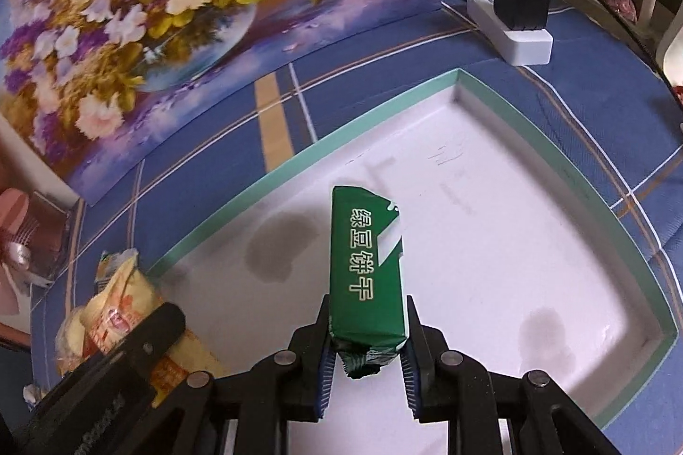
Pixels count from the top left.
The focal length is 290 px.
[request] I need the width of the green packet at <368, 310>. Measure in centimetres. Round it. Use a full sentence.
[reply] A grasp on the green packet at <368, 310> requires a jaw opening of about 2 centimetres.
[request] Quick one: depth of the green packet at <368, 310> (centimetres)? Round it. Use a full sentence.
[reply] The camera is separated from the green packet at <368, 310> by 8 centimetres.
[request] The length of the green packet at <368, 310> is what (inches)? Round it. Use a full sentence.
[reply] The maximum extent of the green packet at <368, 310> is roughly 3 inches.
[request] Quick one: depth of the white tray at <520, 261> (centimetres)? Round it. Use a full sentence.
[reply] The distance between the lens and the white tray at <520, 261> is 15 centimetres.
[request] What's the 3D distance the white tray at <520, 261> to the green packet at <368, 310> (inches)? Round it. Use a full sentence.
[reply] The straight-line distance between the white tray at <520, 261> and the green packet at <368, 310> is 4 inches.
